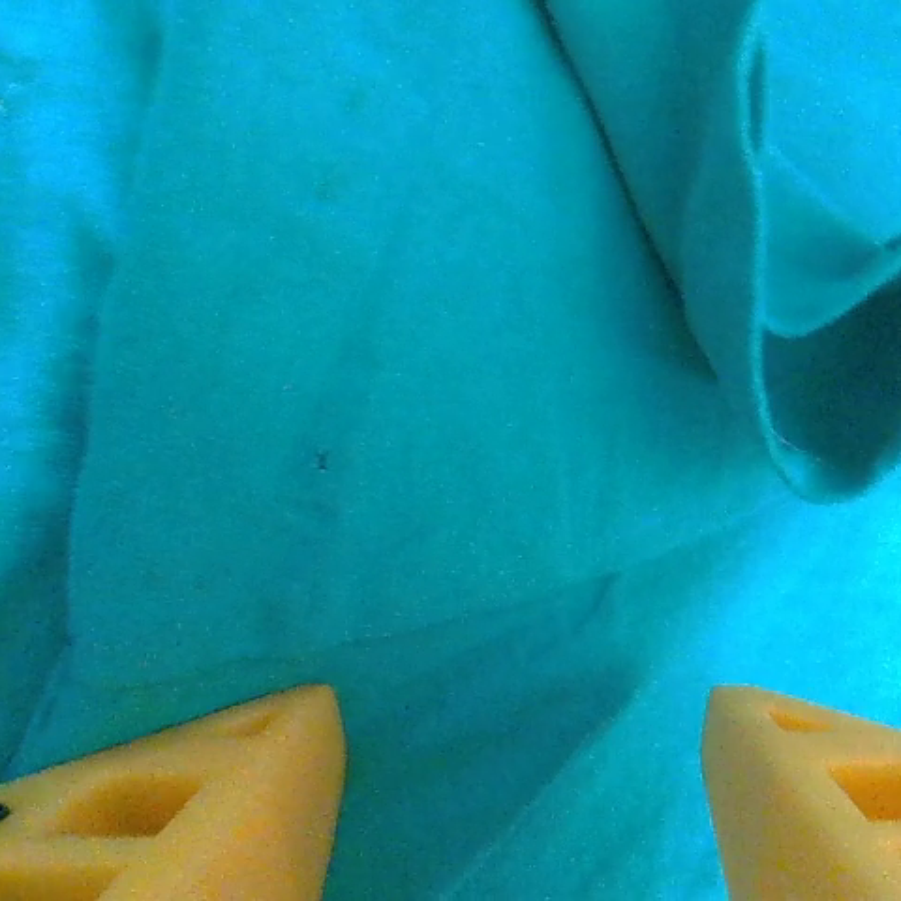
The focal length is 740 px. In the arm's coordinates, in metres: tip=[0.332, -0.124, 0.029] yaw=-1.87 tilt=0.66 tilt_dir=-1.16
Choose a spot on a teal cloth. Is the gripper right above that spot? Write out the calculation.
Teal cloth: at (383, 351)
Where the gripper would land: (483, 699)
Offset right in the image: about -0.013 m
Offset up in the image: about 0.047 m
Image right, in the arm's axes = (cos(yaw), sin(yaw)) = (cos(-1.87), sin(-1.87)) = (-0.295, -0.956)
Image up, in the arm's axes = (-sin(yaw), cos(yaw)) = (0.956, -0.295)
Move = offset right * image right + offset up * image up = -0.013 * (-0.295, -0.956) + 0.047 * (0.956, -0.295) = (0.049, -0.001) m
New position = tip + move = (0.332, -0.124) + (0.049, -0.001) = (0.381, -0.125) m
Distance to move = sqrt(0.049^2 + (-0.001)^2) = 0.049 m
Lined up (within 0.02 m)? 0.049 >= 0.02, so no
